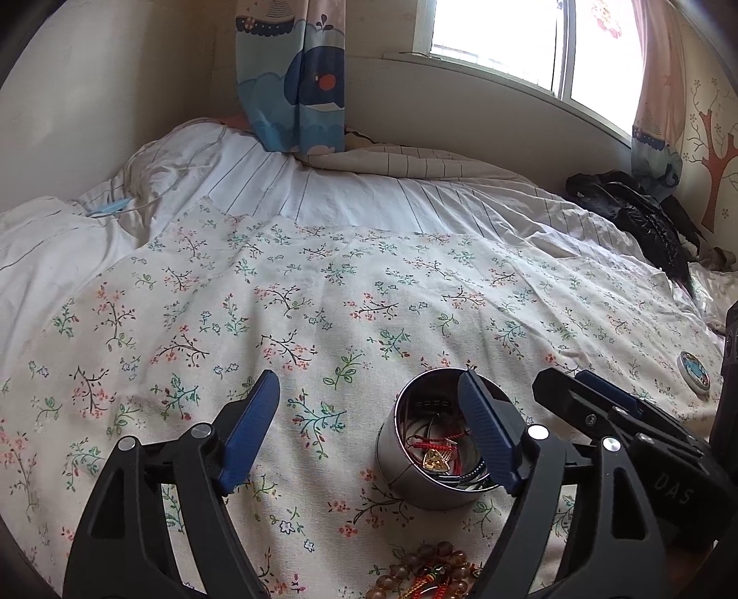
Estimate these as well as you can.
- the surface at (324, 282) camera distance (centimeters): 35
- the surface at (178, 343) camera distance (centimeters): 22
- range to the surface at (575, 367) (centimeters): 23
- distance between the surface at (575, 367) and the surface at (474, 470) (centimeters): 17
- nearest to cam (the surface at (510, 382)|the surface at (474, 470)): surface at (474, 470)
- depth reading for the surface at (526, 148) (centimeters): 86
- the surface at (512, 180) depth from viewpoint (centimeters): 75
